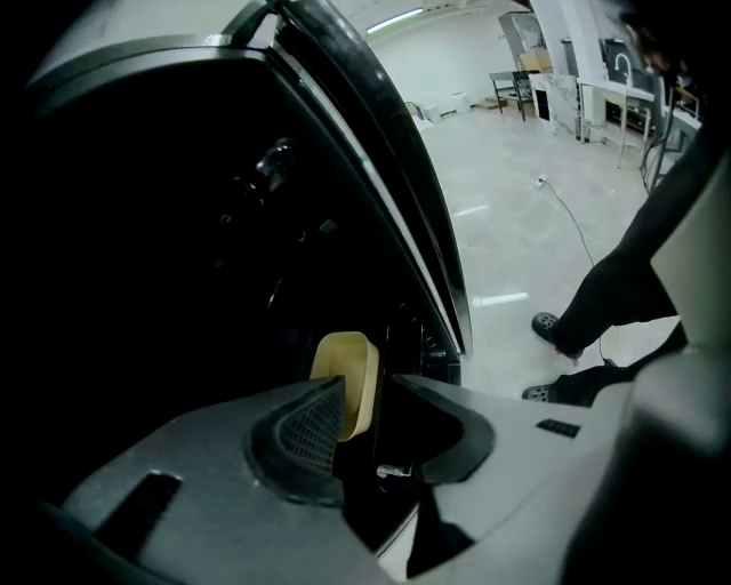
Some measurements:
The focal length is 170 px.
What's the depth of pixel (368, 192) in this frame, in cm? 15.7 centimeters.
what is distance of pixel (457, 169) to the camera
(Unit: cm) 162.1 centimeters.
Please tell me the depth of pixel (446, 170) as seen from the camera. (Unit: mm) 1721 millimeters.
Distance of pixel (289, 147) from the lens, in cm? 11.4 centimeters.
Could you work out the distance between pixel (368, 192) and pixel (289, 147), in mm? 83 millimeters.
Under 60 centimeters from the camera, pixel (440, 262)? Yes.
